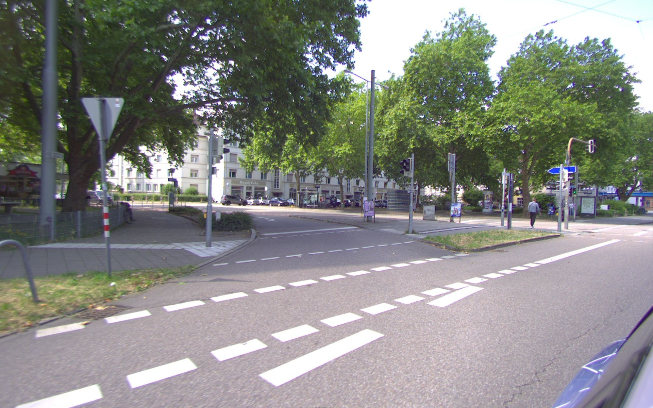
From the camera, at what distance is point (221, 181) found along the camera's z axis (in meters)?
66.0

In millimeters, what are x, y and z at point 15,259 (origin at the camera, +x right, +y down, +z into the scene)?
(-6457, 1215, 7115)

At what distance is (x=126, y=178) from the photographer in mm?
78815

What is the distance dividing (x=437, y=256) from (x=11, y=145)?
36.8 meters

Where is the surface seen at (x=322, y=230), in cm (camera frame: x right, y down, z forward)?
(1, 140, 1613)

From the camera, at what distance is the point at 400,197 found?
141 ft

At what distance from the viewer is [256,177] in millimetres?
70026

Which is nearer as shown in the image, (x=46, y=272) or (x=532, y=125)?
(x=46, y=272)

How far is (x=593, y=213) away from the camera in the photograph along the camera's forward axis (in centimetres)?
3786

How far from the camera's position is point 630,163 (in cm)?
5864

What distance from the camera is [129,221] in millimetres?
18526

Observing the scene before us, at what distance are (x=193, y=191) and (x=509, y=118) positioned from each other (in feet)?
177

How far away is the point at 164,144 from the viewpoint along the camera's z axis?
24204 mm

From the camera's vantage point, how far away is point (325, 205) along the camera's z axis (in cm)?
5591

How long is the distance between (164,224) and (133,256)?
10953mm

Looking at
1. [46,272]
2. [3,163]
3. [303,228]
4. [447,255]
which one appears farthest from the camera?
[3,163]

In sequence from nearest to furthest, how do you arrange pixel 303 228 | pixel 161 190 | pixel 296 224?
1. pixel 303 228
2. pixel 296 224
3. pixel 161 190

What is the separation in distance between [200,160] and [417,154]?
4693cm

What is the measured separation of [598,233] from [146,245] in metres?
20.9

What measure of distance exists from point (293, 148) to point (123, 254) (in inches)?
1899

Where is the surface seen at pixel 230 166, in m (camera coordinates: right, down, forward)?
(-17.98, -6.37, 66.36)

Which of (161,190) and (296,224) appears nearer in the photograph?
(296,224)

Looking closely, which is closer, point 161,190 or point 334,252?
point 334,252
